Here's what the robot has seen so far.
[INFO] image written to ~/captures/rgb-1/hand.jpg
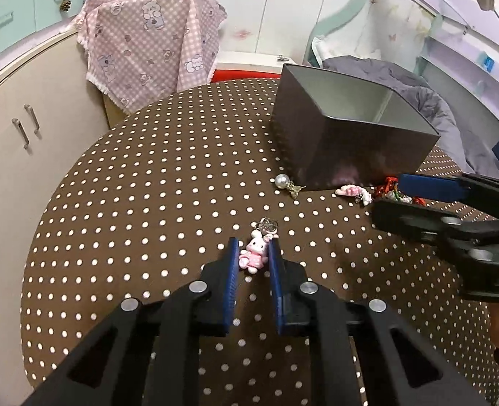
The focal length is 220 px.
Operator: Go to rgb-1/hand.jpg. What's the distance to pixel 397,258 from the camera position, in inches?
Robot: 5.7 in.
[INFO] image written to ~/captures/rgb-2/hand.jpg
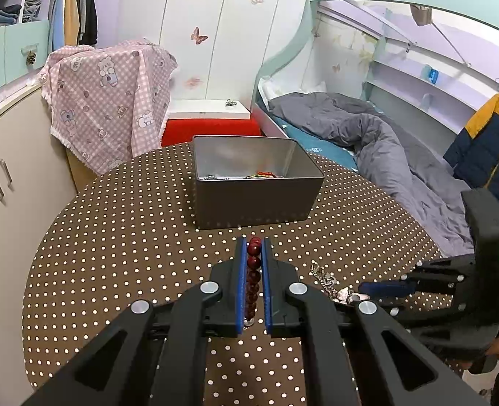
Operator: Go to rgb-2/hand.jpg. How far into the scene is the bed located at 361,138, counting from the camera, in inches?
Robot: 43.0 in.
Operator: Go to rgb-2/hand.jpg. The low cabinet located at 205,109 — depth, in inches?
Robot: 54.7 in.
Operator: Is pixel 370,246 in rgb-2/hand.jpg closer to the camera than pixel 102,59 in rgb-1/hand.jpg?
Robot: Yes.
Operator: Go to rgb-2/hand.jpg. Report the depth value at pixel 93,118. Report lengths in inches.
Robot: 29.5 in.
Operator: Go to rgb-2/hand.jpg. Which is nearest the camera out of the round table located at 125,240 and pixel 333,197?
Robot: The round table located at 125,240.
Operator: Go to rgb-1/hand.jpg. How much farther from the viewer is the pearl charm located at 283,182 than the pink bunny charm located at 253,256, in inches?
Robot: 1.5 in.
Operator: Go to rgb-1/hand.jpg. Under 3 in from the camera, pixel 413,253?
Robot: No.
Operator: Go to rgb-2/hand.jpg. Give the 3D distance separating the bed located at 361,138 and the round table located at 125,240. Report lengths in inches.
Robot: 48.0 in.
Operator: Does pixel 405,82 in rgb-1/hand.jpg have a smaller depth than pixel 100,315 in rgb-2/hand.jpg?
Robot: No.
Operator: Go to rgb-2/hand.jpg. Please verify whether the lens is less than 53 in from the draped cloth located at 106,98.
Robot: Yes.
